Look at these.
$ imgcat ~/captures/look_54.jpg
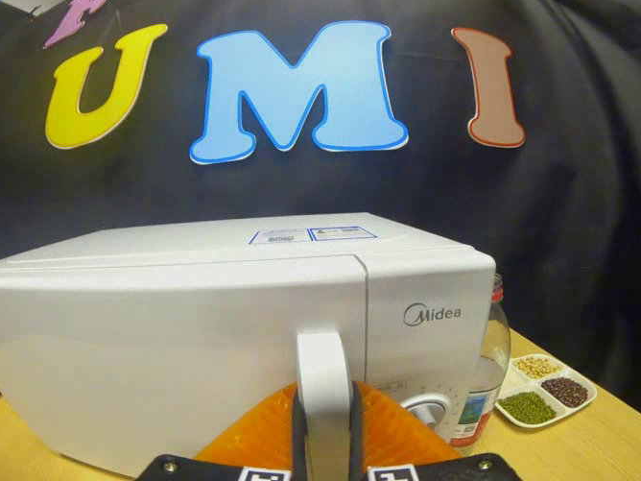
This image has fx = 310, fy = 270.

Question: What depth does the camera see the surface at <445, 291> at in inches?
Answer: 5.3

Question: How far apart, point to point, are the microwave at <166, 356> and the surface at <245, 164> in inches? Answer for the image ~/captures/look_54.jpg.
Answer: 15.7

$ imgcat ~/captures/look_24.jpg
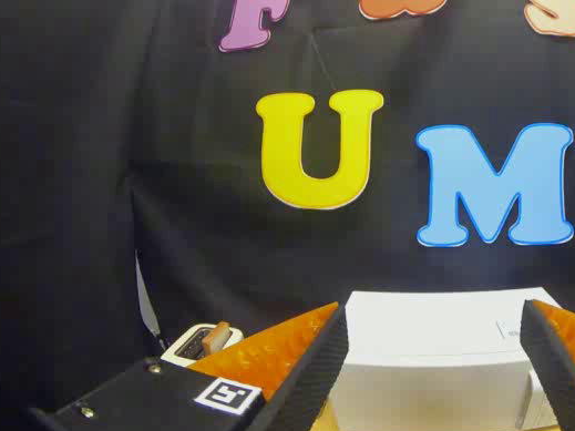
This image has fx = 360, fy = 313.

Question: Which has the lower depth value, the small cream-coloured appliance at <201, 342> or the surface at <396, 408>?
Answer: surface at <396, 408>

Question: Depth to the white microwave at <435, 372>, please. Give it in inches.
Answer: 17.6

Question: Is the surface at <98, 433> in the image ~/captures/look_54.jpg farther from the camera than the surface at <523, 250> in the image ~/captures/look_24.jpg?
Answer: nope

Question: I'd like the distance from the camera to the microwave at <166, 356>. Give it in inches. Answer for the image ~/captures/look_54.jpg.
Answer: 4.9

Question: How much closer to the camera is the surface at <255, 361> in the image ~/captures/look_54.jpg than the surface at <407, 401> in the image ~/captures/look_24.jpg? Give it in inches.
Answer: 13.4

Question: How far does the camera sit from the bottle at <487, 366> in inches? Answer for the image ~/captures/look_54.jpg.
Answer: 7.3

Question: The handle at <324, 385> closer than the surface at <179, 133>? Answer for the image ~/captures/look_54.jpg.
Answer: yep

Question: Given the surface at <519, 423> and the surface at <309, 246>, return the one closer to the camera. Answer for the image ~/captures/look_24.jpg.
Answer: surface at <519, 423>

